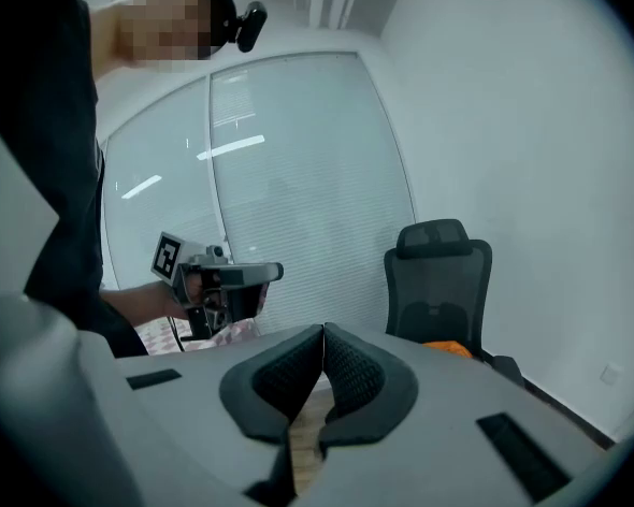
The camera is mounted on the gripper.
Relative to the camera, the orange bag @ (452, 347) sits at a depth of 47.1cm.
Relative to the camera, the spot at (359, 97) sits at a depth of 79.2cm.
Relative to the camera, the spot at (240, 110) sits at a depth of 72.0cm.
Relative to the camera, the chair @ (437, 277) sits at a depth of 65.7cm.
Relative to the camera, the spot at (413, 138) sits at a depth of 75.8cm.
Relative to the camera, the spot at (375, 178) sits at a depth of 87.3cm.
